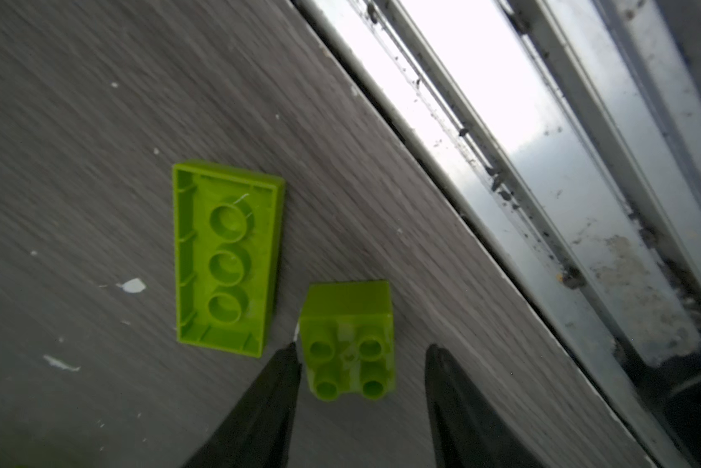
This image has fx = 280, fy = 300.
Tell me if the small lime brick at [348, 340] would slide into a 5.8 cm opening without touching the sides.
yep
depth of the small lime brick at [348, 340]
9.4 cm
